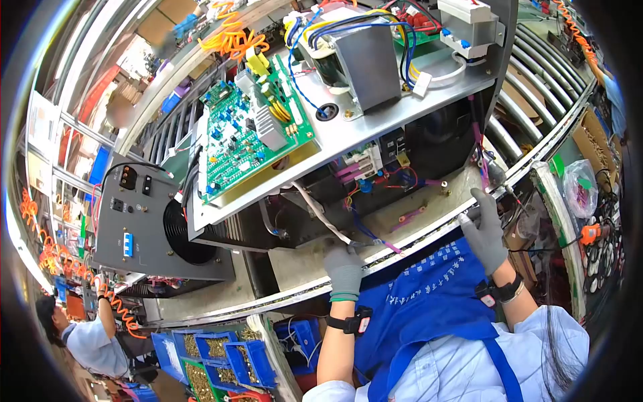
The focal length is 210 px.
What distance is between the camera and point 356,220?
45.1 cm

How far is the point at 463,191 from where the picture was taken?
40.8 cm

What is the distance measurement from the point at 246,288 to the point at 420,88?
0.628 metres

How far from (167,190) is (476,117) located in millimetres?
712

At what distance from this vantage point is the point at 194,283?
59.4cm

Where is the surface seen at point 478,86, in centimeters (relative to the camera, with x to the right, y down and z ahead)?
(20.3, -13.9, 18.1)

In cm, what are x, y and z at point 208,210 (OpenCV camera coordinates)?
(-16.6, 2.5, 27.0)

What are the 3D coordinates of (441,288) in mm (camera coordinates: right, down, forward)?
(324, 256, 444)

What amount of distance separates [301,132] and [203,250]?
1.526 ft

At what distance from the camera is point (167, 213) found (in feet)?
1.375

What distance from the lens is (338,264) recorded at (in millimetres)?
403

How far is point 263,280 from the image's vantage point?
1.980ft

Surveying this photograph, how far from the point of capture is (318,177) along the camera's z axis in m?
0.326

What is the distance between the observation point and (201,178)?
0.257 m

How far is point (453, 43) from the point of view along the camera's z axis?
164 mm

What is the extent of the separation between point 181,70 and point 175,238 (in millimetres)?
514
